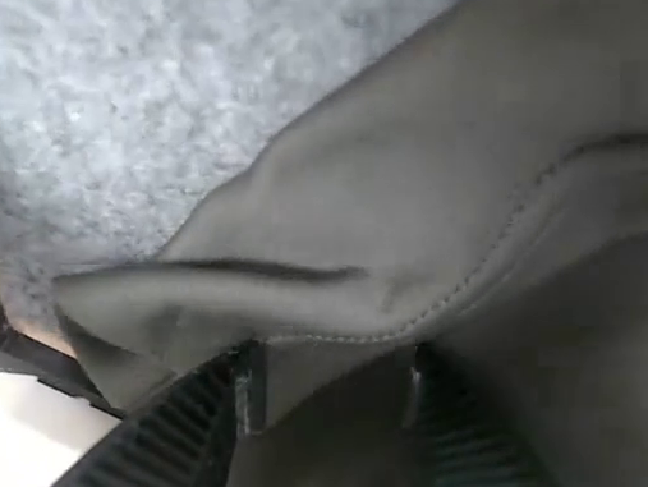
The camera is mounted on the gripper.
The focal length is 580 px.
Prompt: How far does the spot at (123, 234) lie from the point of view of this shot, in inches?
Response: 4.9

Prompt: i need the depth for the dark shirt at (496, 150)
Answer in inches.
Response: 4.0

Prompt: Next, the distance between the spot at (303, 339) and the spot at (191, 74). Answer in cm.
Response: 5.8

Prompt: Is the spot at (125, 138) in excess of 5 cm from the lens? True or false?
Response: true

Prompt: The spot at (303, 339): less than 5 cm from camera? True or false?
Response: false

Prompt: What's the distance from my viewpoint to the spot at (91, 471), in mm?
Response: 87

